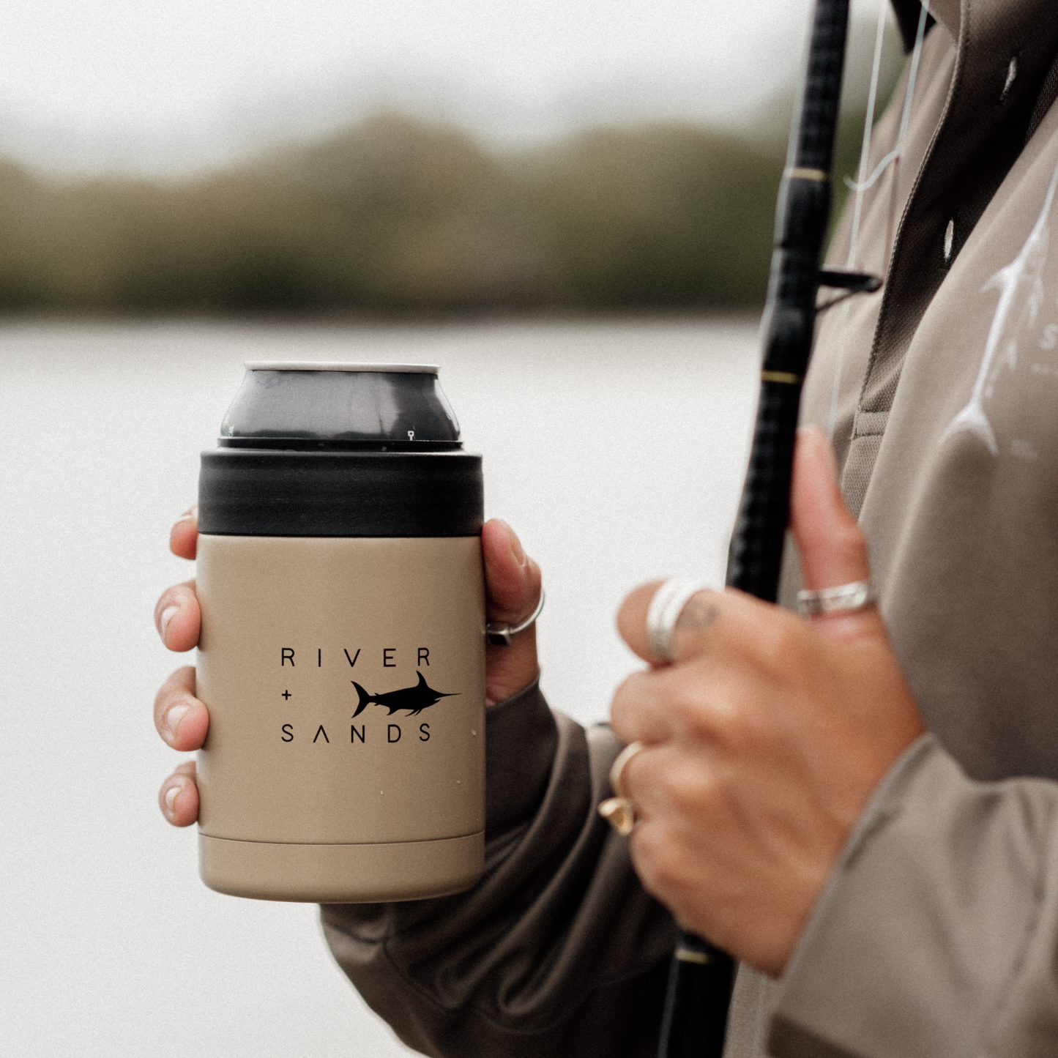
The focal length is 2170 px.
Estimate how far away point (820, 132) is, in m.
0.512
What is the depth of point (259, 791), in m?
0.594
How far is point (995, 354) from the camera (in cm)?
55.7
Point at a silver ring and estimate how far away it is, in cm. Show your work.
Pixel: (668, 613)
Endpoints: (652, 653), (684, 578)
Apparent size = sqrt((684 - 652)^2 + (653 - 578)^2) = 82 px
Actual size ≈ 1.9 cm
Depth = focal length * actual size / apparent size = 2170 * 1.9 / 82 = 50.3 cm
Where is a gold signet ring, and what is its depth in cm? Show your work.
Pixel: (621, 801)
Endpoints: (617, 832), (630, 742)
Apparent size = sqrt((630 - 617)^2 + (832 - 742)^2) = 91 px
Actual size ≈ 2.2 cm
Depth = focal length * actual size / apparent size = 2170 * 2.2 / 91 = 52.5 cm
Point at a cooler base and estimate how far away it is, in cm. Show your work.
Pixel: (341, 869)
Endpoints: (199, 870), (480, 869)
Apparent size = sqrt((480 - 199)^2 + (870 - 869)^2) = 281 px
Actual size ≈ 7.7 cm
Depth = focal length * actual size / apparent size = 2170 * 7.7 / 281 = 59.5 cm
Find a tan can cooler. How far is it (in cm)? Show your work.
Pixel: (341, 639)
Endpoints: (341, 368), (341, 901)
Apparent size = 901 - 368 = 533 px
Actual size ≈ 14.5 cm
Depth = focal length * actual size / apparent size = 2170 * 14.5 / 533 = 59.0 cm
